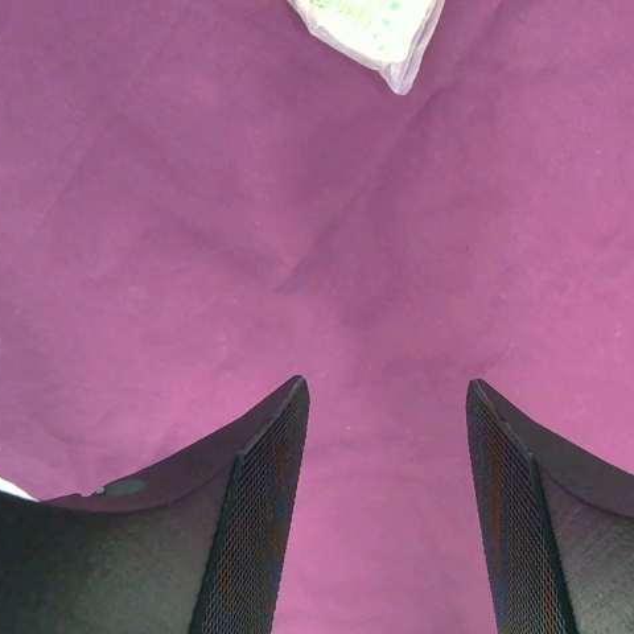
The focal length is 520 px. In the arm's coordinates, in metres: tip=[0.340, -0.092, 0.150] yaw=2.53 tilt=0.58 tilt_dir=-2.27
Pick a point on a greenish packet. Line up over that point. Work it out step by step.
Greenish packet: pixel (370, 25)
Where the gripper would land: (374, 288)
Offset right in the image ≈ -0.002 m
Offset up in the image ≈ 0.121 m
Image right, in the arm's axes = (cos(yaw), sin(yaw)) = (cos(2.53), sin(2.53)) = (-0.819, 0.574)
Image up, in the arm's axes = (-sin(yaw), cos(yaw)) = (-0.574, -0.819)
Move = offset right × image right + offset up × image up = -0.002 × (-0.819, 0.574) + 0.121 × (-0.574, -0.819) = (-0.068, -0.100) m
Target = tip + move = (0.340, -0.092) + (-0.068, -0.100) = (0.272, -0.192) m
Distance to move = √((-0.068)² + (-0.100)²) = 0.121 m
Lined up before the move (within 0.02 m)? 0.121 ≥ 0.02, so no
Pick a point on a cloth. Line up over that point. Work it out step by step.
Cloth: pixel (382, 238)
Where the gripper would land: (374, 288)
Offset right in the image ≈ 0.004 m
Offset up in the image ≈ 0.027 m
Image right, in the arm's axes = (cos(yaw), sin(yaw)) = (cos(2.53), sin(2.53)) = (-0.819, 0.574)
Image up, in the arm's axes = (-sin(yaw), cos(yaw)) = (-0.574, -0.819)
Move = offset right × image right + offset up × image up = 0.004 × (-0.819, 0.574) + 0.027 × (-0.574, -0.819) = (-0.019, -0.020) m
Target = tip + move = (0.340, -0.092) + (-0.019, -0.020) = (0.321, -0.112) m
Distance to move = √((-0.019)² + (-0.020)²) = 0.028 m
Lined up before the move (within 0.02 m)? 0.028 ≥ 0.02, so no
